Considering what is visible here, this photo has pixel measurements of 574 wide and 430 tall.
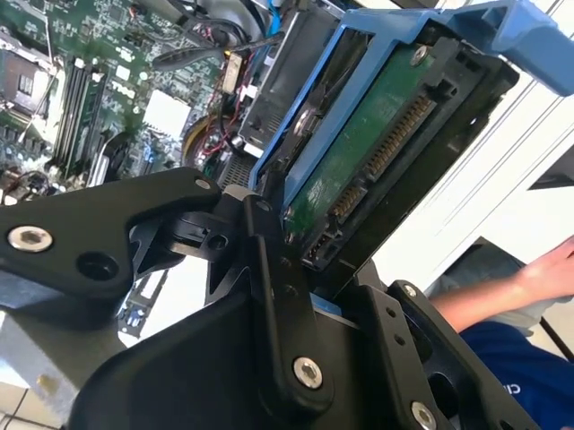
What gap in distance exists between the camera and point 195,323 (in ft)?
0.240

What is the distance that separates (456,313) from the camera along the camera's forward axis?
0.725 meters

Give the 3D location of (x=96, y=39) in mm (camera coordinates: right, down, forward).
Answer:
(-203, -186, 378)

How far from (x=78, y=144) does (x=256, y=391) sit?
17.91 inches

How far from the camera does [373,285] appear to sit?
11.8 cm

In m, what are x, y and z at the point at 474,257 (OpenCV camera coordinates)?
(0.516, 0.121, 0.962)

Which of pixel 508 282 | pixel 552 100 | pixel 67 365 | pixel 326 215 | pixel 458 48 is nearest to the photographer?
pixel 67 365

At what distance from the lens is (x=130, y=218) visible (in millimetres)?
82

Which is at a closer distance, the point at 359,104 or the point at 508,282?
the point at 359,104

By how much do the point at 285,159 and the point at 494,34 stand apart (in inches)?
3.36

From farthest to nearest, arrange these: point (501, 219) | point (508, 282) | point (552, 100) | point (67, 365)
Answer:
point (508, 282) > point (501, 219) > point (552, 100) > point (67, 365)

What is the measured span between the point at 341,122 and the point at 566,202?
0.617 meters

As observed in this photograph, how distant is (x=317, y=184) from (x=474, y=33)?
0.060 meters

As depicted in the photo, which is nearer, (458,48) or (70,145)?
(458,48)

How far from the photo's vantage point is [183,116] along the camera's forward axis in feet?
1.354

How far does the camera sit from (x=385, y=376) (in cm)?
7.8

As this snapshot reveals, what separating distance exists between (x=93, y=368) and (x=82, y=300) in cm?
1.2

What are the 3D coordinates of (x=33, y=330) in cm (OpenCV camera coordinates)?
(-4.5, 2.1, 6.3)

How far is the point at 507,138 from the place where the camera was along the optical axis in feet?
1.484

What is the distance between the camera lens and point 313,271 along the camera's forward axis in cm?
11.5

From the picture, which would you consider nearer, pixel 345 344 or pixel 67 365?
pixel 67 365

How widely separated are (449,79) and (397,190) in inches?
1.22

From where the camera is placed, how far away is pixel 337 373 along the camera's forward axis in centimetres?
8.0
